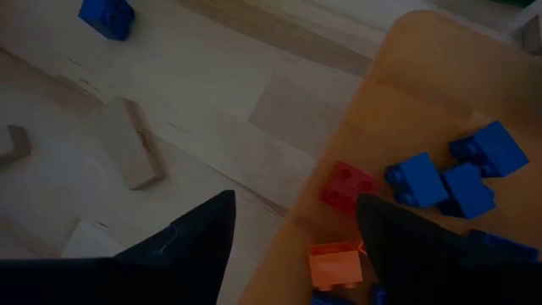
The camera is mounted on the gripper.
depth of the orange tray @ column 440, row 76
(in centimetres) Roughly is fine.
21cm
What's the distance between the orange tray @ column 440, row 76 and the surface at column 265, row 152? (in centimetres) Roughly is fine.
15cm
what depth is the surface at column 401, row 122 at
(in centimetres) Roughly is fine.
21cm
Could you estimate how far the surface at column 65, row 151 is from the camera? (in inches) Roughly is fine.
9in
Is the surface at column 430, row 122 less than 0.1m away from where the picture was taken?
nope
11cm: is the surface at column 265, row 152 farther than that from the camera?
yep
